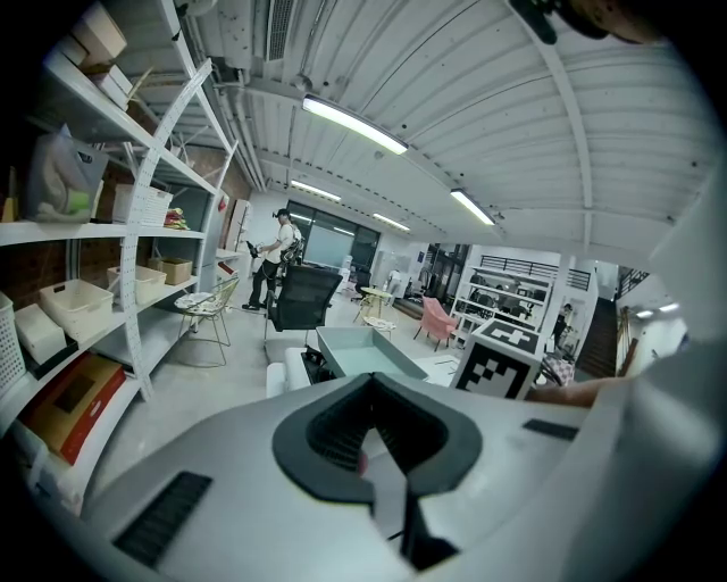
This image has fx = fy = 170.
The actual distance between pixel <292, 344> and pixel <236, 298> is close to 1.7 meters.
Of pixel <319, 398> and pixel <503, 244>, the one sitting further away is pixel <503, 244>.
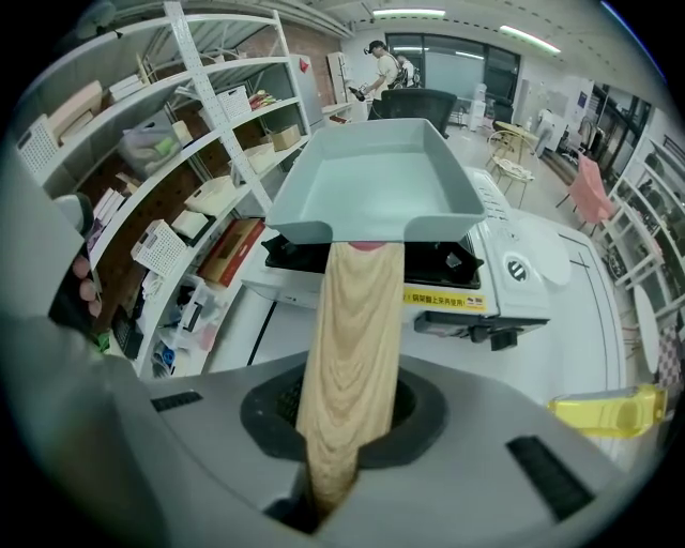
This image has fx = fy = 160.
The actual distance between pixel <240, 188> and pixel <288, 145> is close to 0.7 meters.
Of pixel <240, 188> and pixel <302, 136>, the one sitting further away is pixel <302, 136>.
